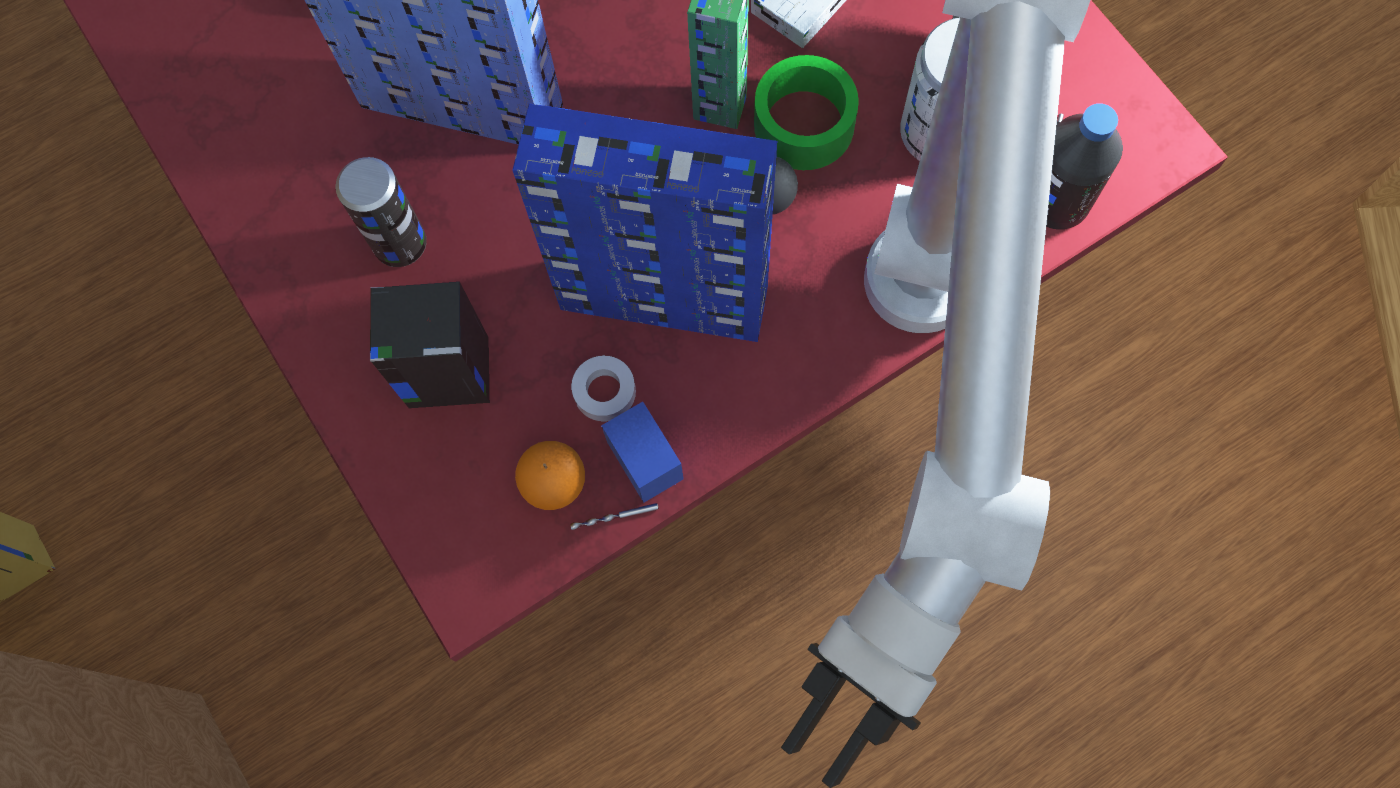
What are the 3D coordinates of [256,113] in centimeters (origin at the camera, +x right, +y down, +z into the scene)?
(-44.9, -28.4, 134.6)

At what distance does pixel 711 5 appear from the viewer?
1153mm

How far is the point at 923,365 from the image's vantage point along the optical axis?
2236mm

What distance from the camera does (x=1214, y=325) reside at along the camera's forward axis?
88.38 inches

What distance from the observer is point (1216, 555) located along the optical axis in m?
2.13

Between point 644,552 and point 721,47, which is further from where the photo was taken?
point 644,552

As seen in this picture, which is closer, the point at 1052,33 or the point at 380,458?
the point at 1052,33

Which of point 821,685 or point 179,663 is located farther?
point 179,663

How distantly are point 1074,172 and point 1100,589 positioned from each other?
1107 mm

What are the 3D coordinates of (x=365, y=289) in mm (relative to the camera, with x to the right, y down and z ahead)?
(-323, -101, 1286)

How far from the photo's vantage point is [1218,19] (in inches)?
95.27

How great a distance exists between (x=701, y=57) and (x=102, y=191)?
157.2 cm

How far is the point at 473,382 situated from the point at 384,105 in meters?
0.33

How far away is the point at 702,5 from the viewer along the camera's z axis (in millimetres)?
1154

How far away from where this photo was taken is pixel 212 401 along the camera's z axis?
7.372ft

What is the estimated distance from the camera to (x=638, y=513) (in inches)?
47.59

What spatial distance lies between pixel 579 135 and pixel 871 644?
43.3cm
